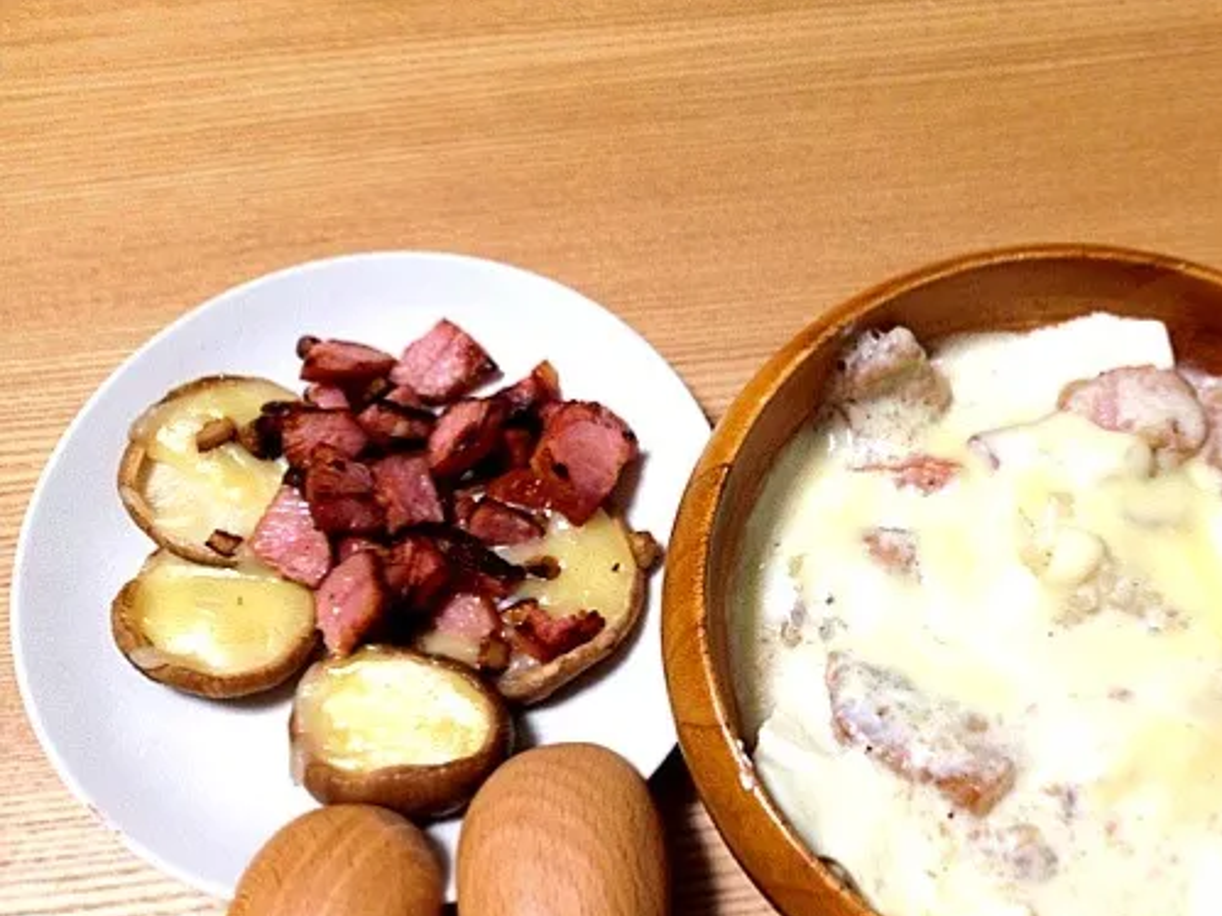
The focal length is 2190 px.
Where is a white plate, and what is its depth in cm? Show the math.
Location: (96, 547)
Opposite edges: (42, 743), (611, 317)
Size in the image = √((611 − 42)² + (743 − 317)²) = 711 px
Real size ≈ 17.7 cm
Distance from the camera = focal length × real size ÷ size in the image = 2190 × 17.7 ÷ 711 = 54.5 cm
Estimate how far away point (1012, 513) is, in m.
0.494
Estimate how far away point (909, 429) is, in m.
0.510
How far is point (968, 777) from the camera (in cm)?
46.2
